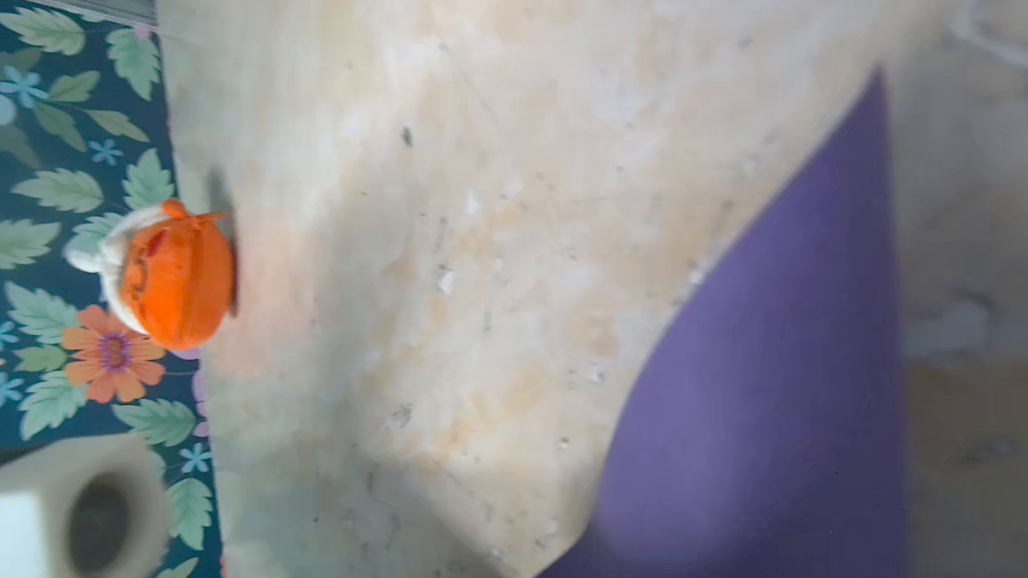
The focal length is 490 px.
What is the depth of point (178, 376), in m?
0.601
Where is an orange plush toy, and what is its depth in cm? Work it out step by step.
Position in the image: (162, 259)
Edges: (132, 213), (204, 341)
Size in pixels = √((204 - 132)² + (341 - 213)²) = 147 px
Physical size ≈ 9.5 cm
Depth = focal length · physical size / size in pixels = 490 · 9.5 / 147 = 31.7 cm
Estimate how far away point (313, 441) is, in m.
0.251
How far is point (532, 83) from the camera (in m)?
0.110
